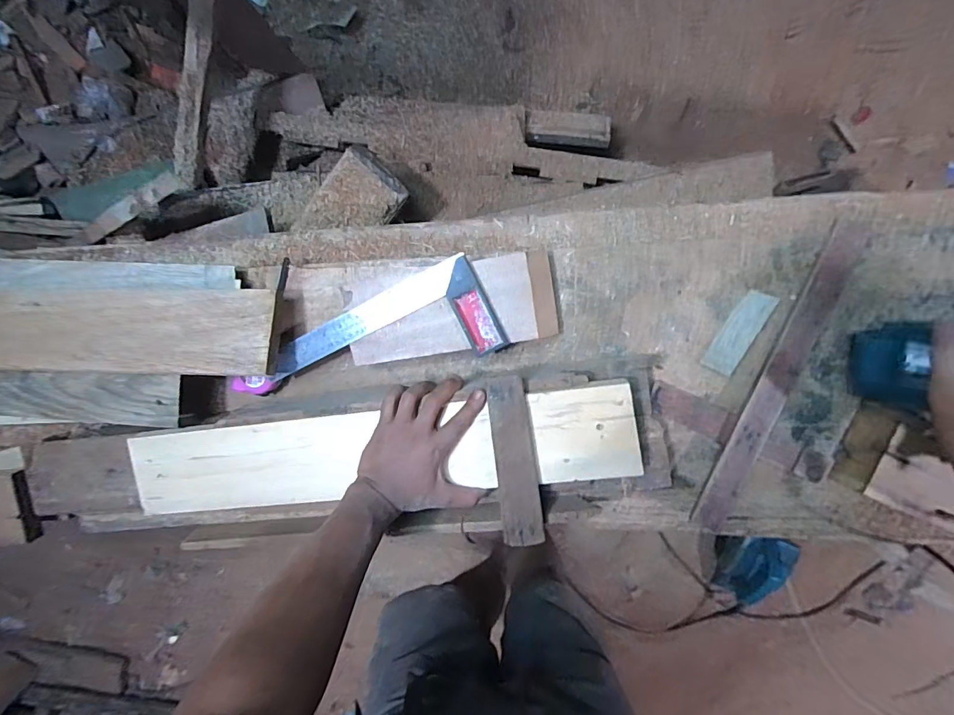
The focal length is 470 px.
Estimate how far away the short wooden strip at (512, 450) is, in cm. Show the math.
Edges: (506, 376), (523, 547)
Real span ~ 19.1 cm
Span in the image = sqrt((523 - 506)**2 + (547 - 376)**2) = 172 px
Distance = focal length * real span / span in the image = 470 * 19.1 / 172 = 52.2 cm
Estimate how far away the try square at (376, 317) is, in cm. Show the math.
Edges: (273, 379), (482, 284)
Real span ~ 28.5 cm
Span in the image = sqrt((482 - 273)**2 + (379 - 284)**2) = 230 px
Distance = focal length * real span / span in the image = 470 * 28.5 / 230 = 58.2 cm
